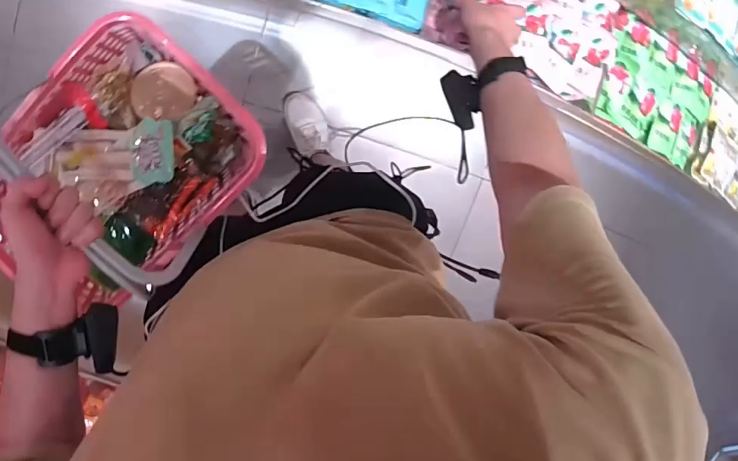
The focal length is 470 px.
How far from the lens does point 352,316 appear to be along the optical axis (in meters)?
0.320

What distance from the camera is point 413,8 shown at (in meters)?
0.652

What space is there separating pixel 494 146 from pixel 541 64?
0.339 meters

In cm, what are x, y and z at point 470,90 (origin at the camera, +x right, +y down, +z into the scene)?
(13.4, -16.7, 55.6)

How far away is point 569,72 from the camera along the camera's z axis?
29.19 inches

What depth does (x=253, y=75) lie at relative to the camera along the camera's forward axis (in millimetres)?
1281

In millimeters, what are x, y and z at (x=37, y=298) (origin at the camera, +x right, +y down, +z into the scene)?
(-289, 67, 336)

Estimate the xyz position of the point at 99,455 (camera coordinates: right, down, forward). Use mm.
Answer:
(-164, 154, 242)

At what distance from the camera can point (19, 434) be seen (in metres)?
0.302

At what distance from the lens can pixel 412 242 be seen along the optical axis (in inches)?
21.82

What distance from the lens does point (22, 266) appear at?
1.073ft

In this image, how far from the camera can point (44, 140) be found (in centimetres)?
50.6

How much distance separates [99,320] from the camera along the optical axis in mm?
385
